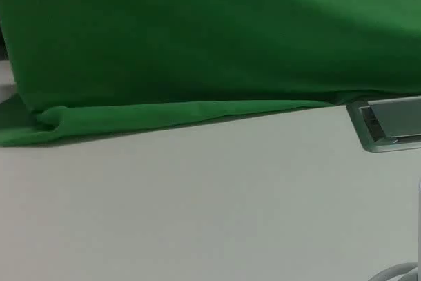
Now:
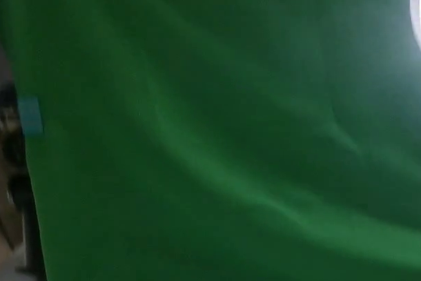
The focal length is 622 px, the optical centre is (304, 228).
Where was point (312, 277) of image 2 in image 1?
[297, 40]
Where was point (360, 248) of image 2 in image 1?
[351, 8]
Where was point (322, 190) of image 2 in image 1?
out of view
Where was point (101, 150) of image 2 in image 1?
out of view
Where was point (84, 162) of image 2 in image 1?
out of view
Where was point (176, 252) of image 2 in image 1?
[144, 4]
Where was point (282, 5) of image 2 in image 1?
out of view
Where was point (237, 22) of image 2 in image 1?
out of view
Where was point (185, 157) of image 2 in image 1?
out of view
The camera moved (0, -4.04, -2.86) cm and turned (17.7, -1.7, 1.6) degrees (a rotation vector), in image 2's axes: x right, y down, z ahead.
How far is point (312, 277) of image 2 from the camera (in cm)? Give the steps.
Match in image 1: (297, 40)
Lens distortion: small
With the camera's turn undone = (297, 40) rotated by (-17.7, 1.7, -1.6) degrees = (313, 238)
Disparity in y = 238 - 277 = -39 px
Pixels from centre = 238 - 228 = 10 px
Depth = (focal length * move down - pixels from centre * move ahead) / disparity = (622 * (-4.04) - 10 * (-2.86)) / (-39) = (-2512.88 - (-28.6)) / (-39) = -2484.28 / (-39) = 63.7 cm
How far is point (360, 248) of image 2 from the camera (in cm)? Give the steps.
Match in image 1: (351, 8)
Lens distortion: small
With the camera's turn undone = (351, 8) rotated by (-17.7, 1.7, -1.6) degrees = (363, 207)
Disparity in y = 207 - 248 = -41 px
Pixels from centre = 207 - 228 = -21 px
Depth = (focal length * move down - pixels from centre * move ahead) / disparity = (622 * (-4.04) - (-21) * (-2.86)) / (-41) = (-2512.88 - 60.06) / (-41) = -2572.94 / (-41) = 62.8 cm
